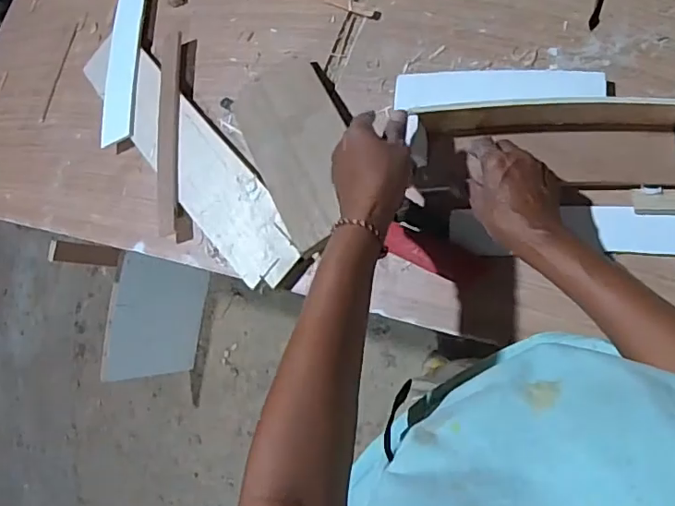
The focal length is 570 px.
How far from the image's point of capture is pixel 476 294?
1.677ft

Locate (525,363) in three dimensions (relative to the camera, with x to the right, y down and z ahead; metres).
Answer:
(0.112, 0.065, 0.321)

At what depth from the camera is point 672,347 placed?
32.7cm

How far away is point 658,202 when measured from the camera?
17.99 inches

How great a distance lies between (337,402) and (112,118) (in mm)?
532

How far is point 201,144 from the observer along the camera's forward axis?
0.638 m

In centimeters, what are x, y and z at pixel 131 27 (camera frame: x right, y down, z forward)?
(-30.3, -31.7, 71.0)

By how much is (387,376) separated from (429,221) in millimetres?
800

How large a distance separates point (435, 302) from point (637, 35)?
1.125ft

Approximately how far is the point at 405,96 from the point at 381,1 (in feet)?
0.484

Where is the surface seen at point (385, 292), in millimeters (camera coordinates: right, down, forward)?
(47, 39, 550)

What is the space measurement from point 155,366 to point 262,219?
84.3 centimetres

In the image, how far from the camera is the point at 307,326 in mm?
366

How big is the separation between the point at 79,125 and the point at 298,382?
2.036 feet

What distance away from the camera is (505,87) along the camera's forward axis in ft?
1.681

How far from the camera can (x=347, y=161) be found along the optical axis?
43.8cm

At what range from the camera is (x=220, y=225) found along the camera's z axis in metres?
0.612

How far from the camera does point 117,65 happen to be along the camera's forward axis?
0.708m
